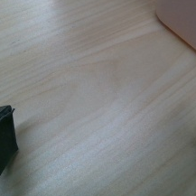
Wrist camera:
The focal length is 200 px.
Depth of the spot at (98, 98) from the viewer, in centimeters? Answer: 11.2 centimeters
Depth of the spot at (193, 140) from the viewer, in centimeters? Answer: 10.3 centimeters
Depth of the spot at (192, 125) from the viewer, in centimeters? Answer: 10.7 centimeters
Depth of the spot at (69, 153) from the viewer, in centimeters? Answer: 9.7 centimeters
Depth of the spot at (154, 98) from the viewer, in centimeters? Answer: 11.3 centimeters
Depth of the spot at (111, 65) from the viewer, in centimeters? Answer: 12.2 centimeters
